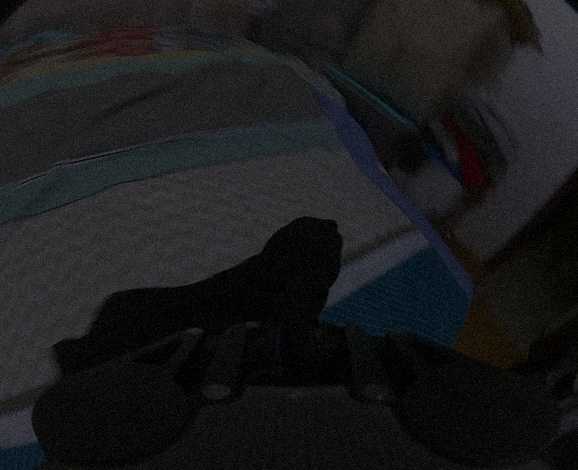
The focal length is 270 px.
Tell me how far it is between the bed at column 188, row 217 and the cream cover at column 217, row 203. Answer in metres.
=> 0.053
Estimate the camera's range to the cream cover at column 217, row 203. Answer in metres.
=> 0.395
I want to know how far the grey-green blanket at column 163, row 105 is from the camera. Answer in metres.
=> 0.419
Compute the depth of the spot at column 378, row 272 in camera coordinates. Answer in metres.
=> 0.405
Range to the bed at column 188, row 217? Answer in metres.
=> 0.364
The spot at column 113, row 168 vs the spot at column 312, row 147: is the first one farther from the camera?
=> Nope.
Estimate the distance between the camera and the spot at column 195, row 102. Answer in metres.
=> 0.455
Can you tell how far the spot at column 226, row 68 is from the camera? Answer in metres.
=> 0.506
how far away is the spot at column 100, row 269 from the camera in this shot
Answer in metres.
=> 0.276
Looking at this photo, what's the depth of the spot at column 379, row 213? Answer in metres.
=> 0.492
